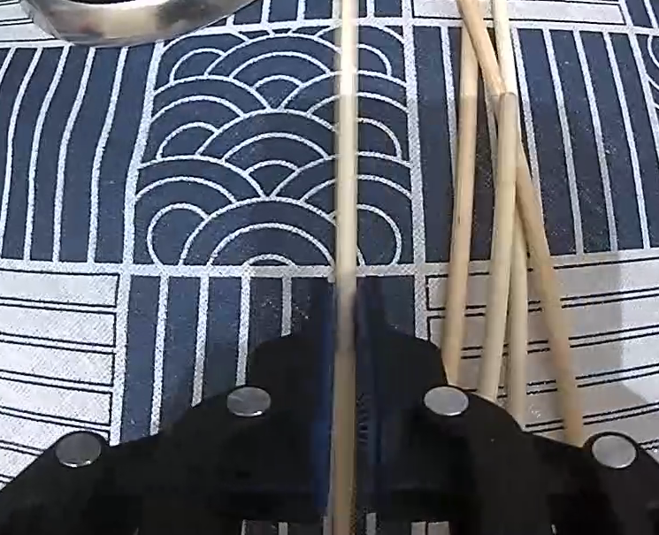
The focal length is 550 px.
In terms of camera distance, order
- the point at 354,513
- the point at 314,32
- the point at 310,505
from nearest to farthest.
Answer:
the point at 310,505
the point at 354,513
the point at 314,32

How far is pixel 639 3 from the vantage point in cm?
14.7

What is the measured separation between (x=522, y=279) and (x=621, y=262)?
30 millimetres

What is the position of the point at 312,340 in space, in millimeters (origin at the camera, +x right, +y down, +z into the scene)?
(-3, 14, 102)

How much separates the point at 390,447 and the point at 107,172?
10.7 cm

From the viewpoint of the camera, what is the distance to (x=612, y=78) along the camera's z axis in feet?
0.466

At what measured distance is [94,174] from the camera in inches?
5.53

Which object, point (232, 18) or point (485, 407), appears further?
point (232, 18)

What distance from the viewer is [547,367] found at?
0.128 m

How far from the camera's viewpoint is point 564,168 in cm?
13.7

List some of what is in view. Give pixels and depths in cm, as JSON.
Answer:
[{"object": "blue patterned tablecloth", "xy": [33, 134], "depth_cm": 14.4}]

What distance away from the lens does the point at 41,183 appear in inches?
5.54

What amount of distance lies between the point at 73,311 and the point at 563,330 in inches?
4.97

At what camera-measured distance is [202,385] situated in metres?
0.130

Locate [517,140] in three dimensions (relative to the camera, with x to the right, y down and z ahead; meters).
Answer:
(0.050, -0.033, 0.136)

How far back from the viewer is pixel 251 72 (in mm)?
145

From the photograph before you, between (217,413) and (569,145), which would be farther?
(569,145)
